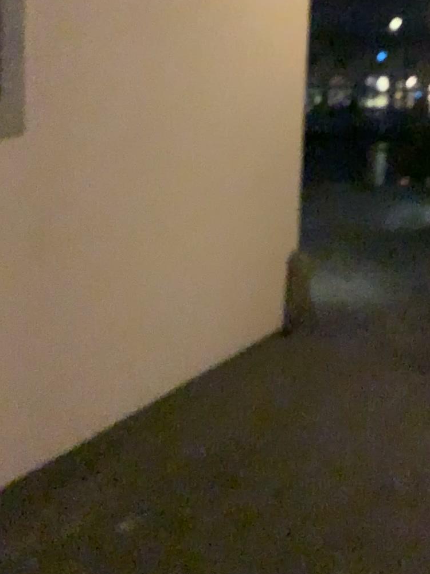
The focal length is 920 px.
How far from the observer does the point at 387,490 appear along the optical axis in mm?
4200

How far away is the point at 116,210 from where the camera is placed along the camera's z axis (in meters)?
4.45

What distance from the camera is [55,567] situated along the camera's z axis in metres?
3.26

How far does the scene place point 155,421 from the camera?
495 cm

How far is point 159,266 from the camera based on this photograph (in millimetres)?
5042

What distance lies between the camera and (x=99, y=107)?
164 inches

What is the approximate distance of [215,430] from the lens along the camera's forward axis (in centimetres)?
491

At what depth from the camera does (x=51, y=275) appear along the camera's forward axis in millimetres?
3937

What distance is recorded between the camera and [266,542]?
11.7 ft
